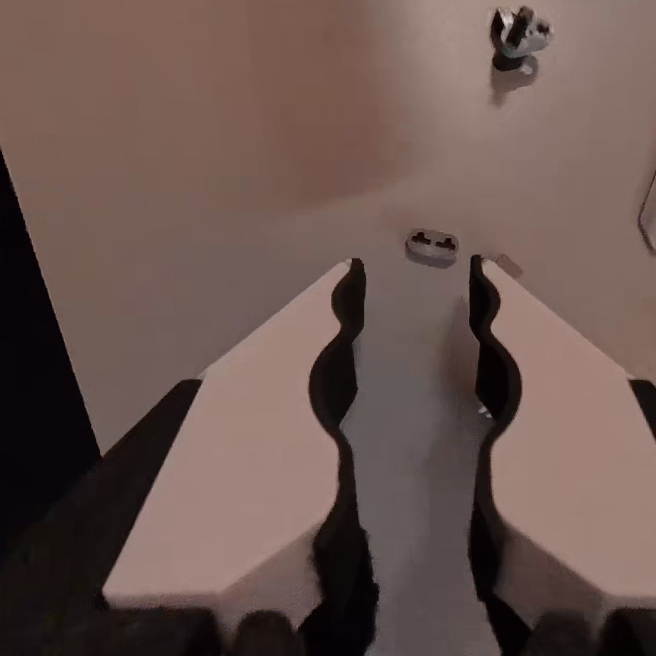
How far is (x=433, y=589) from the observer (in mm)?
163

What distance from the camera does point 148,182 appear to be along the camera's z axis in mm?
176

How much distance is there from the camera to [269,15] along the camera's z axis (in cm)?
17.2

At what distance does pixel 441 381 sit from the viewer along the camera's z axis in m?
0.164

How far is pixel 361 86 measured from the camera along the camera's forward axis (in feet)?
0.554

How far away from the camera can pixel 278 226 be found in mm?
171

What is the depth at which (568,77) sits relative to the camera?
0.161m

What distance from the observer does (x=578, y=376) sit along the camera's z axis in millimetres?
89

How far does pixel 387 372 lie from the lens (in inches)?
6.55
